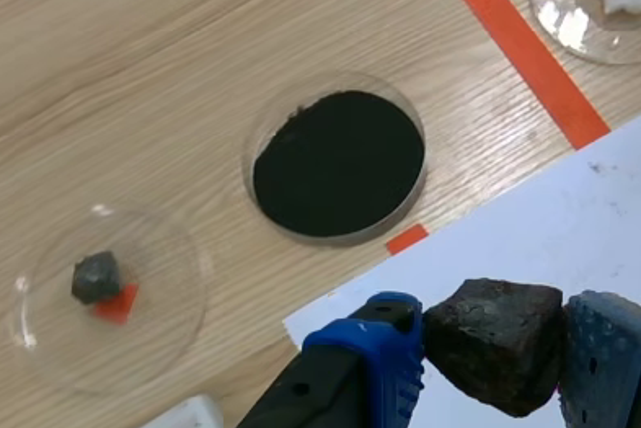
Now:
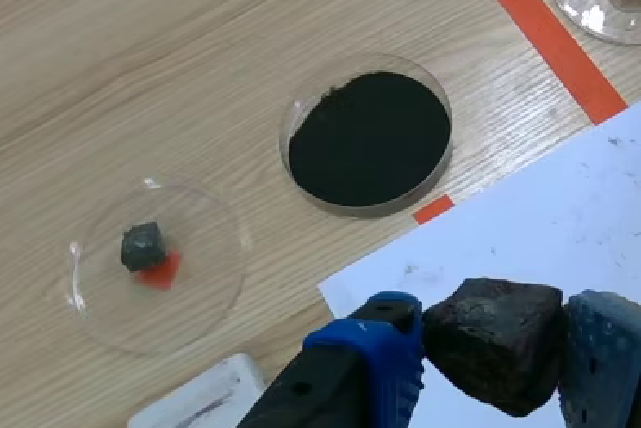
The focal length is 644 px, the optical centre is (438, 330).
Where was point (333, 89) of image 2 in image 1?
[300, 108]
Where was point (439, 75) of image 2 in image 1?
[412, 96]
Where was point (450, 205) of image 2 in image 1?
[425, 234]
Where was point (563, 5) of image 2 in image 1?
[543, 22]
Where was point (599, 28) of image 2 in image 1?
[580, 47]
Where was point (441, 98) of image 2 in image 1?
[414, 120]
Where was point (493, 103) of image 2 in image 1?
[469, 126]
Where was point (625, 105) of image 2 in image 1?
[607, 129]
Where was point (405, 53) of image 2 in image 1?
[376, 71]
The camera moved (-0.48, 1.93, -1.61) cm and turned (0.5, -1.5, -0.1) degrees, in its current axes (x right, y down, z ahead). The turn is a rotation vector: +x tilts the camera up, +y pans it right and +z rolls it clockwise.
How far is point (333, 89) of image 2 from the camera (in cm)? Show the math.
In image 1: (300, 108)
Lens distortion: small
With the camera's turn undone = (300, 108) rotated by (-0.5, 1.5, 0.1) degrees = (318, 115)
Disparity in y = 115 − 89 = 26 px
Pixels from centre = 115 − 330 = -215 px
Depth = (focal length × move down − pixels from centre × move ahead) / disparity = (644 × 1.93 − (-215) × (-1.61)) / 26 = (1242.92 − 346.15) / 26 = 896.77 / 26 = 34.5 cm
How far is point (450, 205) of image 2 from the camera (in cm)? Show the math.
In image 1: (425, 234)
Lens distortion: small
With the camera's turn undone = (425, 234) rotated by (-0.5, 1.5, 0.1) degrees = (442, 240)
Disparity in y = 240 − 205 = 35 px
Pixels from centre = 240 − 330 = -90 px
Depth = (focal length × move down − pixels from centre × move ahead) / disparity = (644 × 1.93 − (-90) × (-1.61)) / 35 = (1242.92 − 144.9) / 35 = 1098.02 / 35 = 31.4 cm
